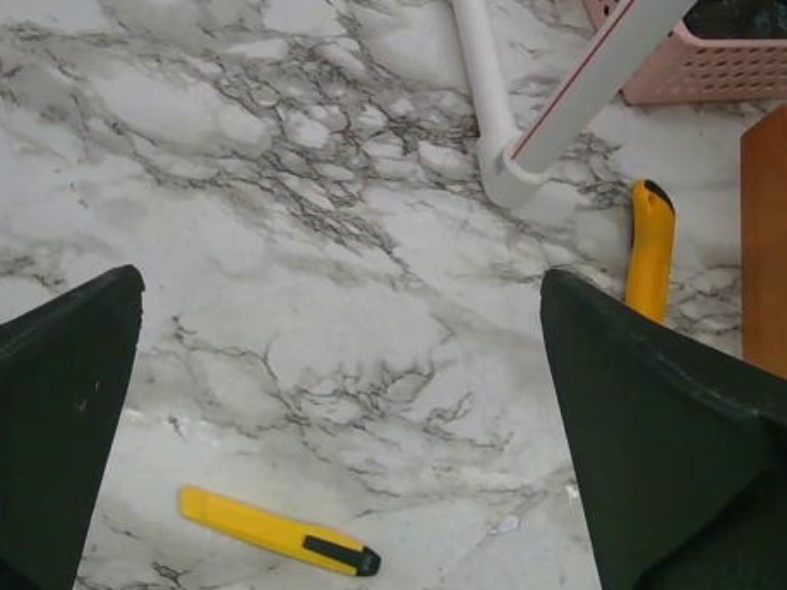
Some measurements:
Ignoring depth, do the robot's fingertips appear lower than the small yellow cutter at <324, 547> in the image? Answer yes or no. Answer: no
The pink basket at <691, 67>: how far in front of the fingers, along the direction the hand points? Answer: 11.3 inches
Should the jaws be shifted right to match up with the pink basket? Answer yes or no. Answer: yes
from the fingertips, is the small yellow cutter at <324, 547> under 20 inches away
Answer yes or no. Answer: yes
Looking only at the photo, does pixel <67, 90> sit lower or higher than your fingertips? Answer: higher
